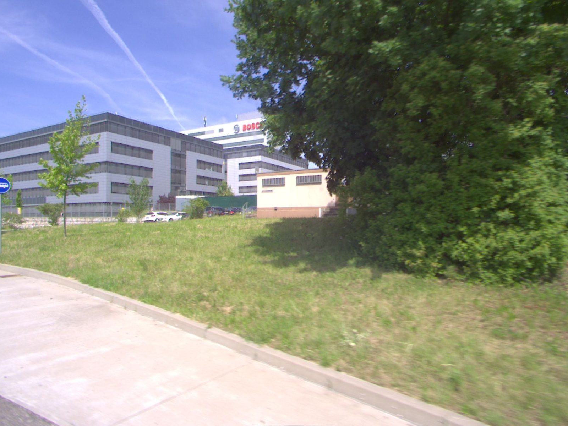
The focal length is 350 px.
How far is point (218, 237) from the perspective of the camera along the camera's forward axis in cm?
1297

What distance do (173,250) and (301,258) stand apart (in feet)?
13.5

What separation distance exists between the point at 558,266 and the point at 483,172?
1848 mm

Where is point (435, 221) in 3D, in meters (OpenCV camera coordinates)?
(2.78, 0.15, 6.31)

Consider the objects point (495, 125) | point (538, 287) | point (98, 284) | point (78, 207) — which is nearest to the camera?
point (538, 287)

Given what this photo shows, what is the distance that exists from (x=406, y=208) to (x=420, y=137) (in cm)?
131

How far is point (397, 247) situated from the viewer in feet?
22.0

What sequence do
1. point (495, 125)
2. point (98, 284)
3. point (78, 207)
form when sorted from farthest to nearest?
1. point (78, 207)
2. point (98, 284)
3. point (495, 125)

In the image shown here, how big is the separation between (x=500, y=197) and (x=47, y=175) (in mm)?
19068

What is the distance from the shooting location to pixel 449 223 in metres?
6.72

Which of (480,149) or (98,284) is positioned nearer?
(480,149)

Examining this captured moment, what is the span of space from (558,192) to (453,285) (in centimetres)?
223

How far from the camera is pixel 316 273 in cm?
690

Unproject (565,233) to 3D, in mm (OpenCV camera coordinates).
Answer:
(4336, 303, 5256)

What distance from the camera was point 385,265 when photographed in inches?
278

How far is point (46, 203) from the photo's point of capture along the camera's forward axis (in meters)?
33.8

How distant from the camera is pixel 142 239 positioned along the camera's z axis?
43.0ft

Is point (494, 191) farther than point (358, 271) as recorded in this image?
No

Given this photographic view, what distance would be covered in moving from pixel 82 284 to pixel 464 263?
7.89m

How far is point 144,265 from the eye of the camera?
8373 mm

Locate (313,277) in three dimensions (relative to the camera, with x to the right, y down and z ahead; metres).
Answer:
(0.57, 1.18, 6.58)

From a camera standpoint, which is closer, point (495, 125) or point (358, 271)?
point (495, 125)

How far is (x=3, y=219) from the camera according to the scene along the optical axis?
1836 inches
